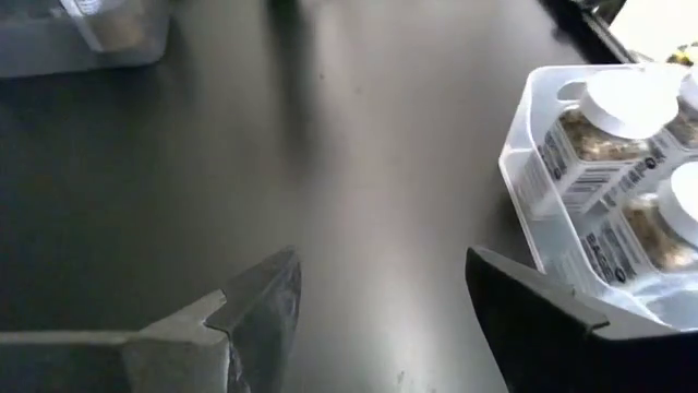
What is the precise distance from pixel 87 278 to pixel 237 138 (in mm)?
162

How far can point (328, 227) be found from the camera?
0.28 m

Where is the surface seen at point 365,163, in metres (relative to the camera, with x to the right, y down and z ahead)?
(0.011, -0.032, 0.317)

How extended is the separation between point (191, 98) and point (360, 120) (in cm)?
17.7

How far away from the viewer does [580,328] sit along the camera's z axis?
0.06m

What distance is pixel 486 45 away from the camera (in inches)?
17.27

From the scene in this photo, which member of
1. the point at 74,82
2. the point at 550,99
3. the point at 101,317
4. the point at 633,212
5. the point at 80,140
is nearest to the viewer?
the point at 633,212

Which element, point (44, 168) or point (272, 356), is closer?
point (272, 356)

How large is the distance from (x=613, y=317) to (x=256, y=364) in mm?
68

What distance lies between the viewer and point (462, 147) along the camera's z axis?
332 mm

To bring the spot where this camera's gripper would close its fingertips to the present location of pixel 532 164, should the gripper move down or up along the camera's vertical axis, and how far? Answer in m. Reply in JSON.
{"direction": "up", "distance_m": 0.044}

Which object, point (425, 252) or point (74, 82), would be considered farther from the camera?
point (74, 82)

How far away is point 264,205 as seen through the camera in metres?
0.29

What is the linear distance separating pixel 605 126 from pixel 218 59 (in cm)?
38.2

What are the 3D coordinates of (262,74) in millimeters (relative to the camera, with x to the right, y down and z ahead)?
(-101, -138, 391)

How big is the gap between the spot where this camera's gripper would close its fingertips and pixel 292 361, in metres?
0.15

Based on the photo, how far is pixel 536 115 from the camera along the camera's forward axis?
0.927ft

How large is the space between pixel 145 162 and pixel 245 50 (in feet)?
0.61

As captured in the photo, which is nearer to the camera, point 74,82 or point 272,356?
point 272,356

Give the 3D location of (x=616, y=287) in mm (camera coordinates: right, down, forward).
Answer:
(148, 50, 197)

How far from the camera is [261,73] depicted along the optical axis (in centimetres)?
39.2

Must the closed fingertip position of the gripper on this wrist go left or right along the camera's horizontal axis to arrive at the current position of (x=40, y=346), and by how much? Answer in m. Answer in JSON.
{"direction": "left", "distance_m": 0.041}

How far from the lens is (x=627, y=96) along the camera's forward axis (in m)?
0.20

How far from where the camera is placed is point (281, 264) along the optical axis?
8.9 centimetres

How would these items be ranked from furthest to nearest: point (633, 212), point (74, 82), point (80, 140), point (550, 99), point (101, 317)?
point (74, 82) → point (80, 140) → point (550, 99) → point (101, 317) → point (633, 212)

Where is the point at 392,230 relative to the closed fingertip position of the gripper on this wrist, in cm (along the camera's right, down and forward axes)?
(2.0, 0.6, 16.8)

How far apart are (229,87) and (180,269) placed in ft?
0.69
